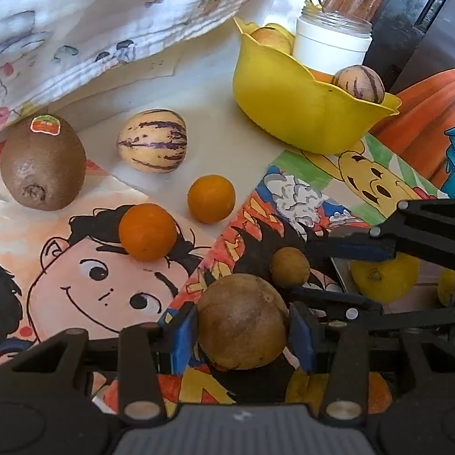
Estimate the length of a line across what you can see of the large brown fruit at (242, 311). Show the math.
Real span ≈ 4.4 cm
Edge pixels: (241, 273), (244, 369)
Span in the image = √((244 − 241)² + (369 − 273)²) = 96 px
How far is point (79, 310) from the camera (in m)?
0.156
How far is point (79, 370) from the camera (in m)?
0.076
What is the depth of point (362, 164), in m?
0.442
